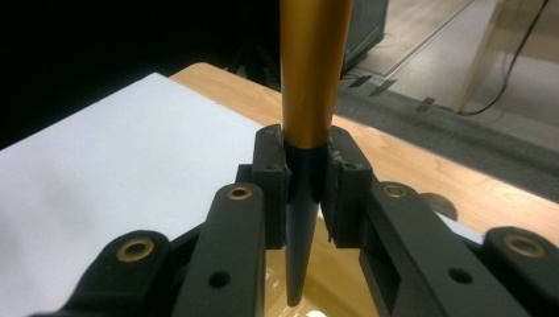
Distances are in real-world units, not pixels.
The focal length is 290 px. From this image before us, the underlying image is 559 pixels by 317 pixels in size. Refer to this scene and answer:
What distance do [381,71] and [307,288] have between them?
5.974 feet

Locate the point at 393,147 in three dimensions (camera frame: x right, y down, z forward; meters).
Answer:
(0.159, -0.015, 0.399)

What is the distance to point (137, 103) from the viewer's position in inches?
20.06

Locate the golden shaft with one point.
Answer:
[310,73]

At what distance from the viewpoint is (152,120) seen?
18.44 inches

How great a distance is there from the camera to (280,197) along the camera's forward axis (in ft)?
0.261

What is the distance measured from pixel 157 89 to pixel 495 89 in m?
1.769

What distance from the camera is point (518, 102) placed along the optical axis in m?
1.469

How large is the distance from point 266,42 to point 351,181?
152.8 centimetres

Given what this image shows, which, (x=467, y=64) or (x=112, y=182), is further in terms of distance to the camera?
(x=467, y=64)

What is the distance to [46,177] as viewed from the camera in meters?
0.399

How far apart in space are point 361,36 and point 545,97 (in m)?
1.020

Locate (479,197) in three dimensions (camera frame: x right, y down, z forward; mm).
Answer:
(230, 45, 327)

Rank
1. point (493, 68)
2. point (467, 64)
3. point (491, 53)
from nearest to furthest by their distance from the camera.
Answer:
1. point (491, 53)
2. point (493, 68)
3. point (467, 64)

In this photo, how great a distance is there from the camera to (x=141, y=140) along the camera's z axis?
0.435m

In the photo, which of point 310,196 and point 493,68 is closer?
point 310,196

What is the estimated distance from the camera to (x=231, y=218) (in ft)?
0.209

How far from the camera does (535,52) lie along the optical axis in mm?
1217
